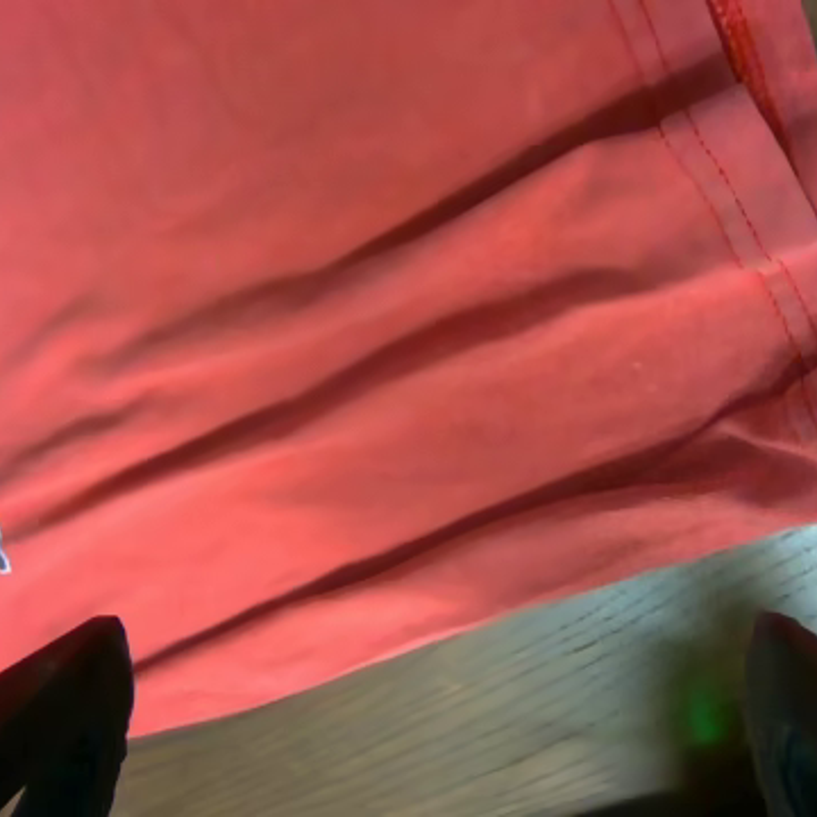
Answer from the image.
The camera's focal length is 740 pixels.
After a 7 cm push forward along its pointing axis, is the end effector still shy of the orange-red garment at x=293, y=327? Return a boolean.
True
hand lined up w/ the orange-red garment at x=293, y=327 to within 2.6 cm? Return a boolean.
False
